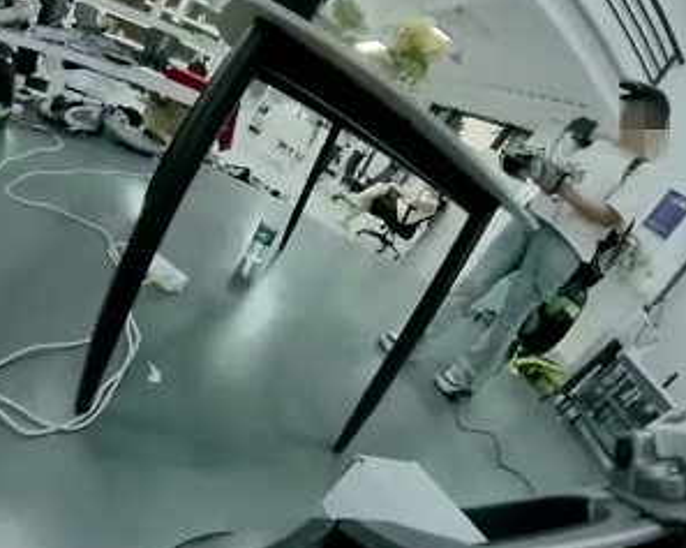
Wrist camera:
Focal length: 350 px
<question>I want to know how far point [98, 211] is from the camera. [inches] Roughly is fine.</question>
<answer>~46 inches</answer>
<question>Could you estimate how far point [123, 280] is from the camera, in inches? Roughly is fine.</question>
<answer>~19 inches</answer>
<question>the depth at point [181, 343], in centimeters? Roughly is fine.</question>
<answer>~87 centimeters</answer>
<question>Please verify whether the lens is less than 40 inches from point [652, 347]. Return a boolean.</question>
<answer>False</answer>
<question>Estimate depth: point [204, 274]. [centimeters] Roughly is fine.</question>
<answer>~122 centimeters</answer>
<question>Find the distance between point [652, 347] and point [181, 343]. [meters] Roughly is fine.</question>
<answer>~3.26 meters</answer>
